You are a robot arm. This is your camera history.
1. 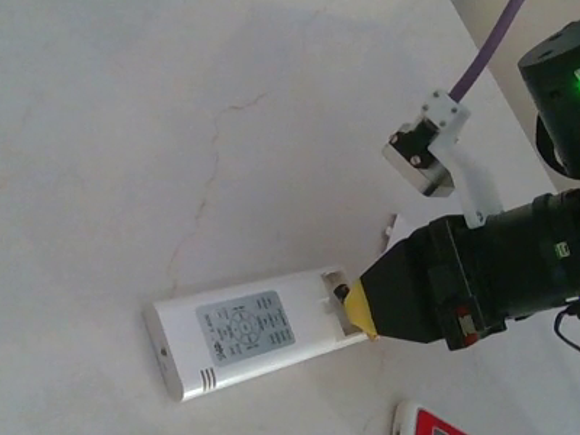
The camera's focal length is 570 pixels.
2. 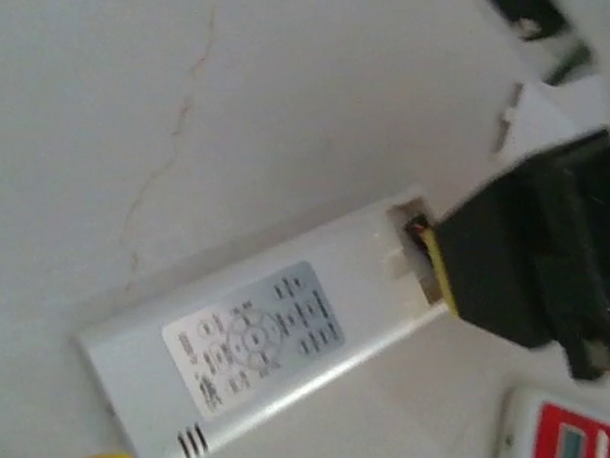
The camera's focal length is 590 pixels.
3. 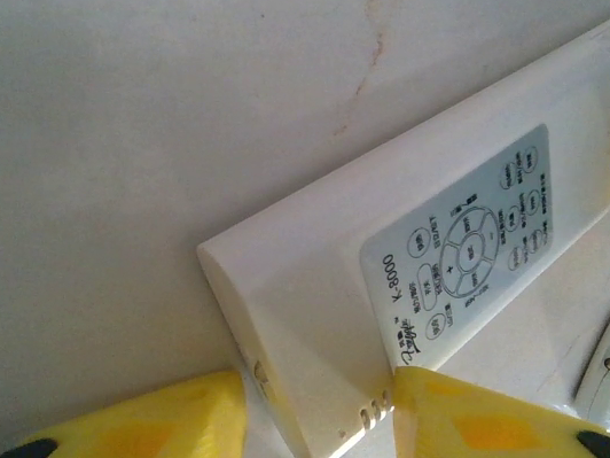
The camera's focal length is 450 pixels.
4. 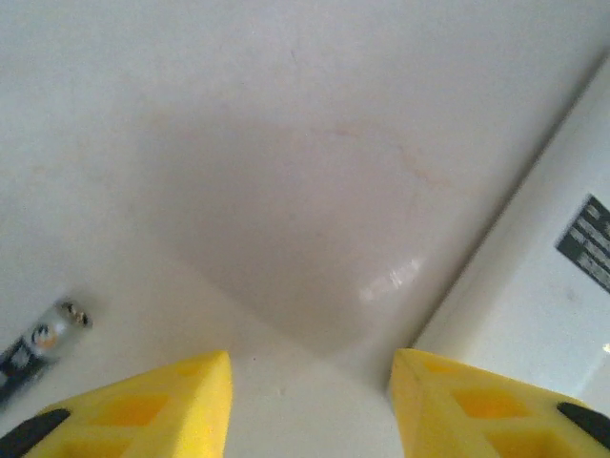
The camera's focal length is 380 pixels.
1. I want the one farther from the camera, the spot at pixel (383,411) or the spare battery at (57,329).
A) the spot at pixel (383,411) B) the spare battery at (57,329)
A
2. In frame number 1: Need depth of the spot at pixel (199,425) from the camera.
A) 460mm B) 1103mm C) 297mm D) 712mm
C
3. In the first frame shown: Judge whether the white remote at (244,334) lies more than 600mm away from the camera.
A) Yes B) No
B
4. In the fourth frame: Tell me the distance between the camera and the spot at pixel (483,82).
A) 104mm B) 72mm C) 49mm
A
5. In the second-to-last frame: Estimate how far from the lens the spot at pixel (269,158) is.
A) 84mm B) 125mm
A
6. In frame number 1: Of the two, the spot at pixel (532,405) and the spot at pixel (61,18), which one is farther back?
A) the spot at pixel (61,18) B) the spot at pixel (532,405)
B
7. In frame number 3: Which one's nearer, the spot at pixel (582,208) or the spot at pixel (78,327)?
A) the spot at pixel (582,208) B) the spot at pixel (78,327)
B
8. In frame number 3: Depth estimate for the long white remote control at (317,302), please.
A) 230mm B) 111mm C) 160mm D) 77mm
D
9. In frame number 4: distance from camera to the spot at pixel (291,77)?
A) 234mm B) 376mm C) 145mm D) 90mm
D
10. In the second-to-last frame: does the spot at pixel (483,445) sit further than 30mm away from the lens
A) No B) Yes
B
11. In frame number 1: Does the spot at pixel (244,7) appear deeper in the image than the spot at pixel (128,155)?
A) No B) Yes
B
